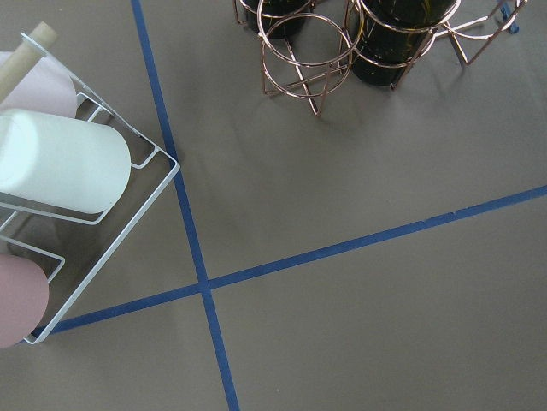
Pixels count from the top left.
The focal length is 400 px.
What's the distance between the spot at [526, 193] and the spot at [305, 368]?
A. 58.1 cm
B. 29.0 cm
B.
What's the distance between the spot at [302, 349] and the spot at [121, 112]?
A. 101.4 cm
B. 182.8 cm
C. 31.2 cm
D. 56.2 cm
C.
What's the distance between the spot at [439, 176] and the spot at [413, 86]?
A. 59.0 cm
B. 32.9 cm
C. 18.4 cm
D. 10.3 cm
D.
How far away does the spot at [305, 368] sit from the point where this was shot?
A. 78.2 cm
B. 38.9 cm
B.
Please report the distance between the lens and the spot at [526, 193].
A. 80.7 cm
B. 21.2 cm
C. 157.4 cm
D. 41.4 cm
D.
